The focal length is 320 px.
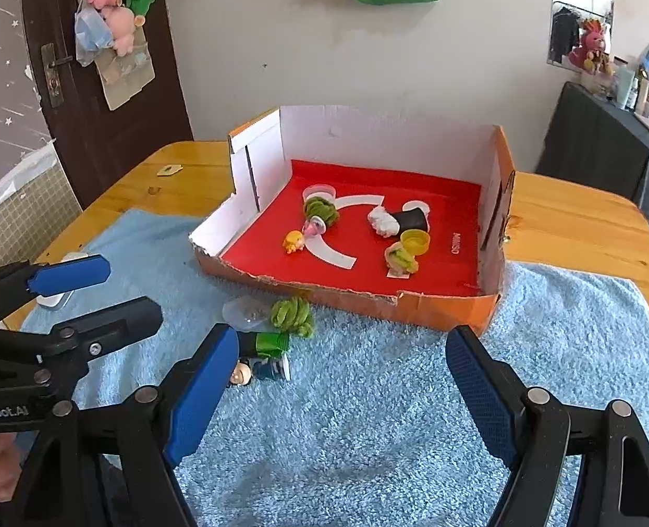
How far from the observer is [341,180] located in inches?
16.58

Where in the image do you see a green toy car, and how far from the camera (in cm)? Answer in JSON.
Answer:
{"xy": [267, 344], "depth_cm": 25.0}

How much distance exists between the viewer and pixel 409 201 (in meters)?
0.382

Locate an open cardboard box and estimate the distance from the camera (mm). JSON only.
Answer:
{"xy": [447, 315], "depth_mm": 223}

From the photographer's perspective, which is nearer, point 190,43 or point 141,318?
point 141,318

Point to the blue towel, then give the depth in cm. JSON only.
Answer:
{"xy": [369, 458], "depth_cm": 18.6}

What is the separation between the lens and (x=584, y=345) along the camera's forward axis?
0.212 m

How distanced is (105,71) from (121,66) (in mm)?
93

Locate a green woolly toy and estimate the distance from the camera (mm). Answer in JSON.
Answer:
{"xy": [292, 315], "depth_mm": 254}

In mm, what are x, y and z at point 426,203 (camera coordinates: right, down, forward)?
(124, -73, 375)

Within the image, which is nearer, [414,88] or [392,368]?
[392,368]

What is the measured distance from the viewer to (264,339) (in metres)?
0.253

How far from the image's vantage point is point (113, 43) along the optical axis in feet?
2.673

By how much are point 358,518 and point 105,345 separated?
175 mm

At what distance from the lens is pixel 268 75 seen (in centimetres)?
128.5

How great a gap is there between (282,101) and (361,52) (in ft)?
1.470

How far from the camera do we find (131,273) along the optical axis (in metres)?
0.337

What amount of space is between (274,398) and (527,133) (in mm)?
1416

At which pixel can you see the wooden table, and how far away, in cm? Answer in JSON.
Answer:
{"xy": [603, 224], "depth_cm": 32.7}

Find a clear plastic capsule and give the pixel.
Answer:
[241, 311]

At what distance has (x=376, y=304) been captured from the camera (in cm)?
24.5

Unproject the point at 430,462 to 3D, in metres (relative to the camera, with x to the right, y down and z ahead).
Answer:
(0.068, 0.133, 0.176)

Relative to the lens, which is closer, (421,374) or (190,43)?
(421,374)
